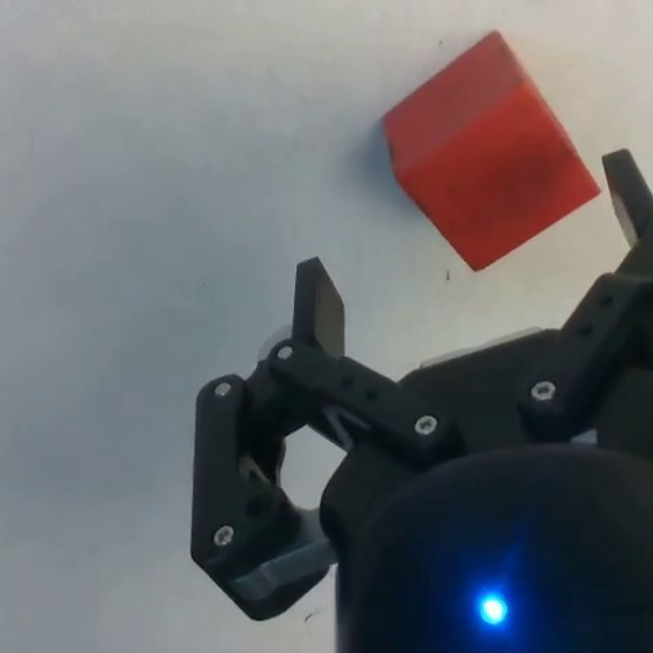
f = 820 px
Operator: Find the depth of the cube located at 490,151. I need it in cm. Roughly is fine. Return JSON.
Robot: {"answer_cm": 25}
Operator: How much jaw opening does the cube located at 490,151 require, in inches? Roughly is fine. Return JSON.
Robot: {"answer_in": 2}
